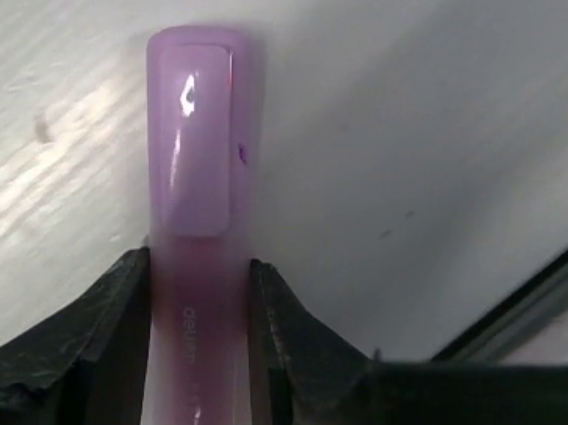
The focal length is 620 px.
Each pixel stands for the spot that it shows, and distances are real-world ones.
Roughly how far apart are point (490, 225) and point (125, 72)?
0.097 meters

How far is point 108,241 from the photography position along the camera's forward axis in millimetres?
150

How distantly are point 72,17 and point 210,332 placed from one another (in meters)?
0.081

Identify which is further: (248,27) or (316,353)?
(248,27)

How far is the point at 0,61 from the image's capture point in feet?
0.457

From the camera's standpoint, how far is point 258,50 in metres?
0.145

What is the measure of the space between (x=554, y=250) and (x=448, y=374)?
140 mm

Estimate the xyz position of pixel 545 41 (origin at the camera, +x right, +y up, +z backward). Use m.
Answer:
(0.062, 0.041, -0.152)

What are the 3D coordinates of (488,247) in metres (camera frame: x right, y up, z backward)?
(0.051, -0.009, -0.160)

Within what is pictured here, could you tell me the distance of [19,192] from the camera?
0.145 metres

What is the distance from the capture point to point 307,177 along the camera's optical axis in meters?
0.152

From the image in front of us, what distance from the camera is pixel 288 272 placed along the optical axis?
156mm

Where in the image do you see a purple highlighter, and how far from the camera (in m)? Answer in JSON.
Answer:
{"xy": [197, 136], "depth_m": 0.132}

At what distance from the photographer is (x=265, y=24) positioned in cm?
14.4

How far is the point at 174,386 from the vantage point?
0.148 meters

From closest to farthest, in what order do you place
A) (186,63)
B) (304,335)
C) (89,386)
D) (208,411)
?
(89,386) < (304,335) < (186,63) < (208,411)

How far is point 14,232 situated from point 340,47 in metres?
0.091

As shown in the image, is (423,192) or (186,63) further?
(423,192)
